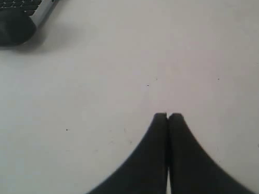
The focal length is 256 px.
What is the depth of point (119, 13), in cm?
47.4
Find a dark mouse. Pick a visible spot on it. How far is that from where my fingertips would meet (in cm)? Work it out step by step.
Where the fingertips would meet: pixel (168, 132), depth ≈ 12.0 cm
Dark mouse: pixel (14, 30), depth ≈ 38.0 cm
Forward = object depth − fingertip depth = 38.0 − 12.0 = 26.0 cm
Right of the fingertips ≈ -22.1 cm
Down from the fingertips ≈ -8.0 cm
Straight-line distance = √(forward² + right² + down²) = √(26.0² + (-22.1)² + (-8.0)²) = 35.0 cm
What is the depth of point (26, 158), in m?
0.263
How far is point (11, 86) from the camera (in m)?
0.345
